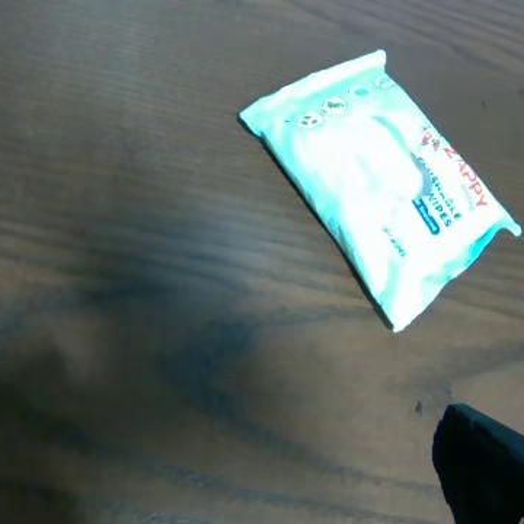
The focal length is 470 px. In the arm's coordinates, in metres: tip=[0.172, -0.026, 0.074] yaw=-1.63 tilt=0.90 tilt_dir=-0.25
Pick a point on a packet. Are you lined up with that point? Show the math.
Packet: pixel (412, 216)
Going straight down, the gripper lands at: (145, 451)
Offset right in the picture ≈ 0.106 m
Offset up in the picture ≈ 0.094 m
Picture right, in the arm's axes = (cos(yaw), sin(yaw)) = (cos(-1.63), sin(-1.63)) = (-0.059, -0.998)
Picture up, in the arm's axes = (-sin(yaw), cos(yaw)) = (0.998, -0.059)
Move = offset right * picture right + offset up * picture up = 0.106 * (-0.059, -0.998) + 0.094 * (0.998, -0.059) = (0.088, -0.111) m
New position = tip + move = (0.172, -0.026) + (0.088, -0.111) = (0.260, -0.137) m
Distance to move = sqrt(0.088^2 + (-0.111)^2) = 0.142 m
Lined up (within 0.02 m)? 0.142 >= 0.02, so no
